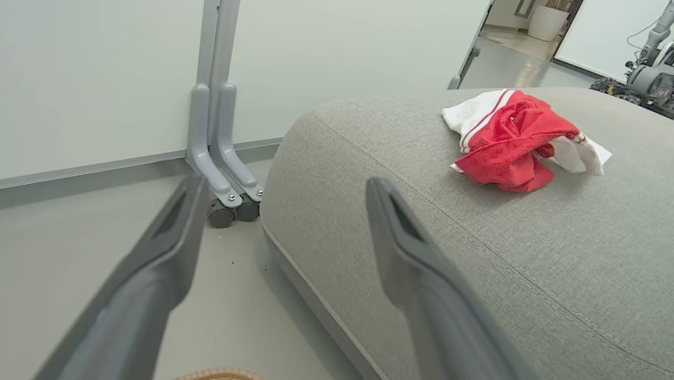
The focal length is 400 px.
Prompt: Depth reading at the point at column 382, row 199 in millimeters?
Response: about 101 millimeters

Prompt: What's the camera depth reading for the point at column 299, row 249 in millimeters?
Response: about 592 millimeters

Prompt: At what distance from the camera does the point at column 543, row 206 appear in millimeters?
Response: about 466 millimeters

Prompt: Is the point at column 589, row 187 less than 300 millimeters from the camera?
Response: no

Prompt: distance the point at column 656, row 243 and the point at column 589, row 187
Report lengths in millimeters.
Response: about 91 millimeters

